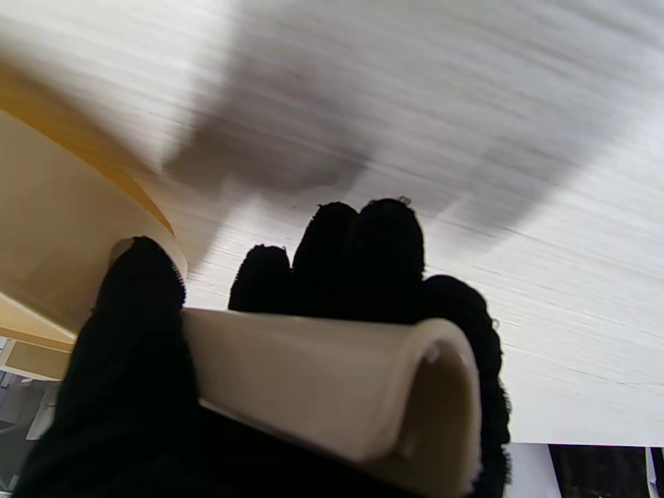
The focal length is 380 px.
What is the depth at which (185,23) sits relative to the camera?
0.267 ft

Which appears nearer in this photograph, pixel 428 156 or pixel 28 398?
pixel 428 156

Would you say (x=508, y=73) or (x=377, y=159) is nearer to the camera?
(x=508, y=73)

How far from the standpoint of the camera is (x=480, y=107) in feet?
0.29

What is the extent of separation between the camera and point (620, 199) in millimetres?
108

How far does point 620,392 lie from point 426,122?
0.891 feet

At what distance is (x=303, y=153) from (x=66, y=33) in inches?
2.59

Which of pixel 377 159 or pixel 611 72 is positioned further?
pixel 377 159

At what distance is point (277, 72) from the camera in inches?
3.52

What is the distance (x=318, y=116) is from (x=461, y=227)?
0.06m

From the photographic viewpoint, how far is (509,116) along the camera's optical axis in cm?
9.0

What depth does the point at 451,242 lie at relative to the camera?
0.14 m

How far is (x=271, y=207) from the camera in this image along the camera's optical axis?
14.0 centimetres

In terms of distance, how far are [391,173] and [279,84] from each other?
41 millimetres

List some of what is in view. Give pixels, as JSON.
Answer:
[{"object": "cream tube", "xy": [318, 377]}]

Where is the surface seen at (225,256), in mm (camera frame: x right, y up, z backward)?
(-53, -4, -184)

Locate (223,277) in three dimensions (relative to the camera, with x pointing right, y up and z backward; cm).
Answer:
(-6.2, -1.6, -20.8)

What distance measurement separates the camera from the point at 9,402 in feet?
1.99
